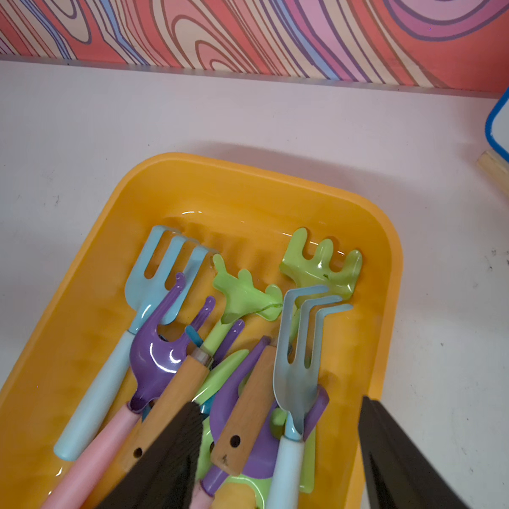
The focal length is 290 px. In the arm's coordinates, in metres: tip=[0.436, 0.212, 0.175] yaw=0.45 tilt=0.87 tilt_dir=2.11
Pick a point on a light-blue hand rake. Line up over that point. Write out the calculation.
Light-blue hand rake: at (298, 352)
Spot straight below the gripper: (304, 397)
Error right in the image ≈ -0.004 m
Error up in the image ≈ 0.029 m
Image right, in the arm's axes = (cos(yaw), sin(yaw)) = (cos(0.45), sin(0.45)) = (0.900, 0.435)
Image up, in the arm's axes = (-sin(yaw), cos(yaw)) = (-0.435, 0.900)
Move = error right · image right + error up · image up = -0.004 · (0.900, 0.435) + 0.029 · (-0.435, 0.900) = (-0.016, 0.024) m
New position = tip + move = (0.436, 0.212) + (-0.016, 0.024) = (0.420, 0.236) m
Length of the move = √((-0.016)² + 0.024²) = 0.029 m
Lined up before moving (within 0.02 m)? 0.029 ≥ 0.02, so no
